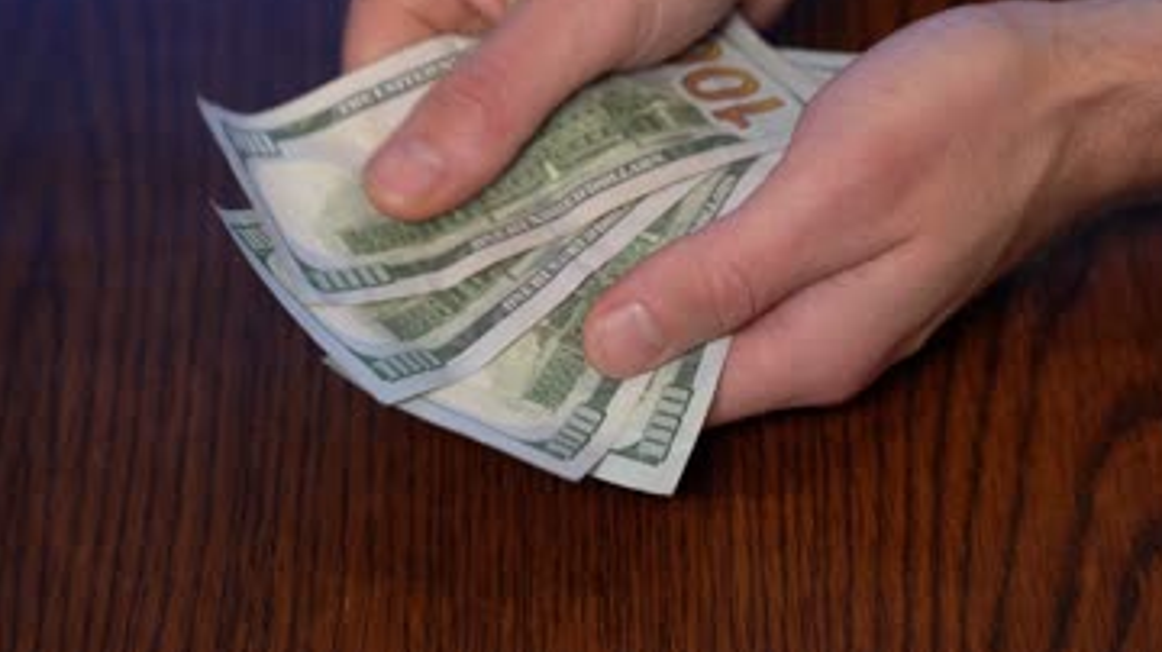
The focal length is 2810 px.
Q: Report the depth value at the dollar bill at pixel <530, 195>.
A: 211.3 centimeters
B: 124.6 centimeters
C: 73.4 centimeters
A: C
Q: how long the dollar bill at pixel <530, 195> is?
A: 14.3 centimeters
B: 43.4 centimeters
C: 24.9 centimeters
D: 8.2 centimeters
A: A
